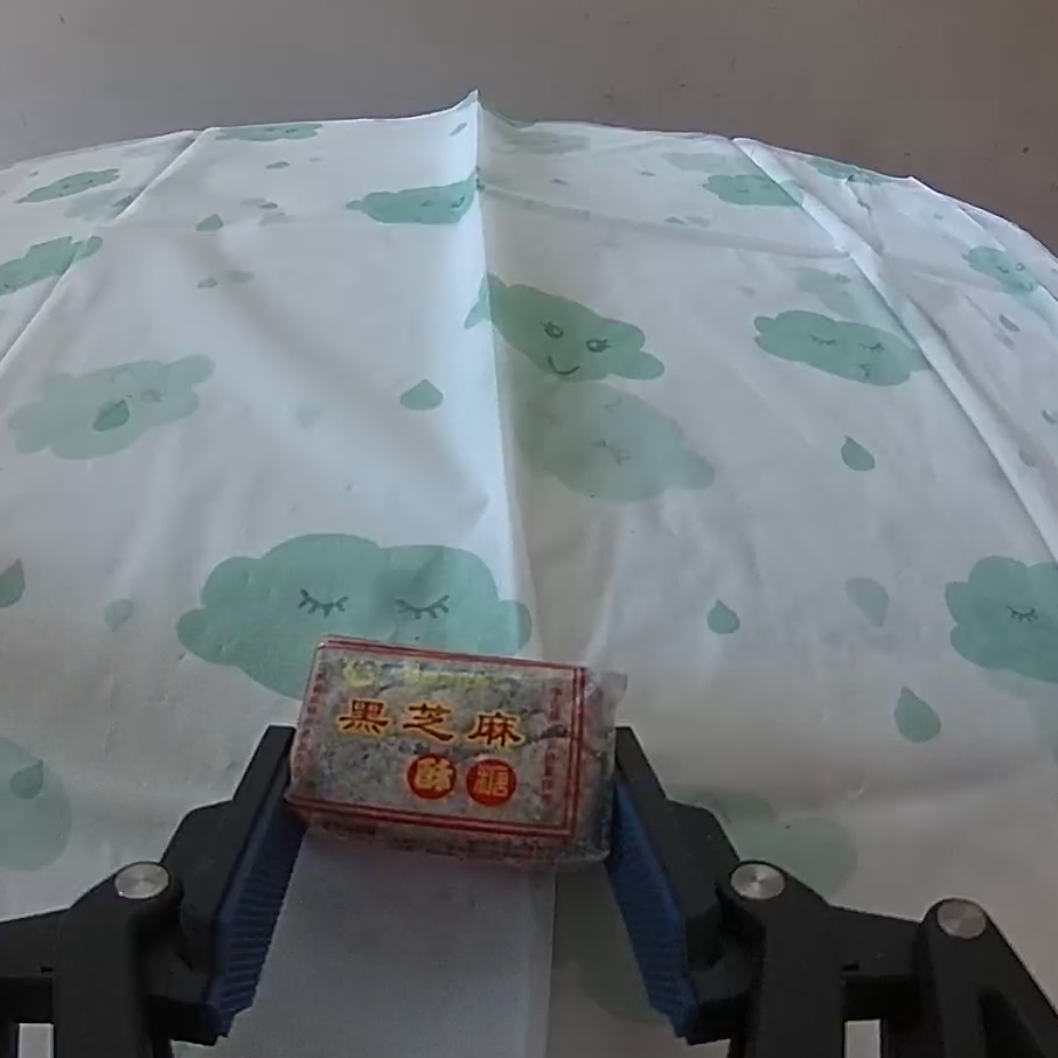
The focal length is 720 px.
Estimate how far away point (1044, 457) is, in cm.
18.7
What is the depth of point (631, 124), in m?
0.902
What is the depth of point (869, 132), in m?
0.840
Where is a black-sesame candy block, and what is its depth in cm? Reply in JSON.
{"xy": [457, 756], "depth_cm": 10.5}
